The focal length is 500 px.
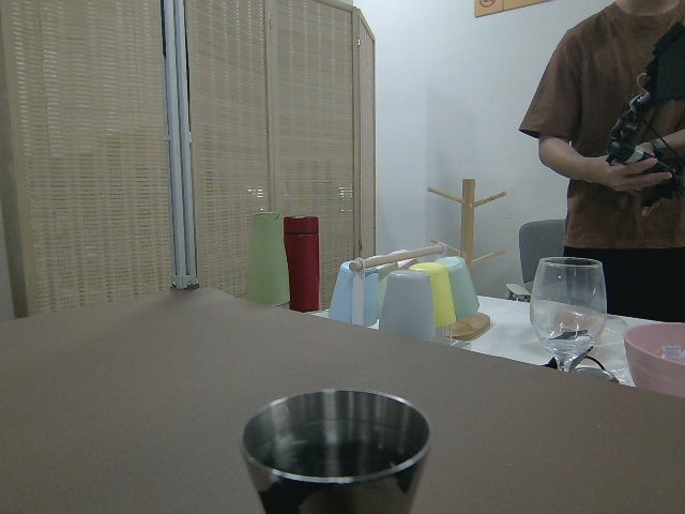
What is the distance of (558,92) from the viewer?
1.26m

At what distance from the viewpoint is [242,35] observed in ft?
5.06

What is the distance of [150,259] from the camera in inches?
53.01

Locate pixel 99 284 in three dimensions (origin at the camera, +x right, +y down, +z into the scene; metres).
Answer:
(-0.620, 0.062, 1.265)

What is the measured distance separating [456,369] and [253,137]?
1.30m

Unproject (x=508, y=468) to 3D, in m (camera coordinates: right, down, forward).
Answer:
(0.103, 0.129, 0.308)

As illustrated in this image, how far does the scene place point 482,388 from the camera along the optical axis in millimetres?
430

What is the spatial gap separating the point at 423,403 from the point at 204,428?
0.559ft

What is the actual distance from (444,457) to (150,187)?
3.944ft

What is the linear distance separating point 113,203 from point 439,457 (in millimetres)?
1178

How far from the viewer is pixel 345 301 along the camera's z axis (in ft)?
2.35

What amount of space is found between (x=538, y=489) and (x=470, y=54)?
8.445 feet

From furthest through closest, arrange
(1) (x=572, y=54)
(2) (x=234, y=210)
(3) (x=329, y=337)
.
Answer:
(2) (x=234, y=210) > (1) (x=572, y=54) > (3) (x=329, y=337)

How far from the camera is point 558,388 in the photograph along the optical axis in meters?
0.43

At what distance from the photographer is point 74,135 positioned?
119.2 centimetres

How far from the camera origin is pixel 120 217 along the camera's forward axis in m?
1.28

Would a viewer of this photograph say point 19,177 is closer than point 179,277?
No

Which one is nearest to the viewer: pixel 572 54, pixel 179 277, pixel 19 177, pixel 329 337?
pixel 329 337

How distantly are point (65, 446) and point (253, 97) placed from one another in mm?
1425

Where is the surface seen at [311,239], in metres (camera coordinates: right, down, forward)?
(-0.055, -0.036, 0.872)

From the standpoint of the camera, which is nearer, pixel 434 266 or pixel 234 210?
pixel 434 266

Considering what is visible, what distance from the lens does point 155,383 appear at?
0.45m

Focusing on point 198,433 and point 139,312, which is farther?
point 139,312
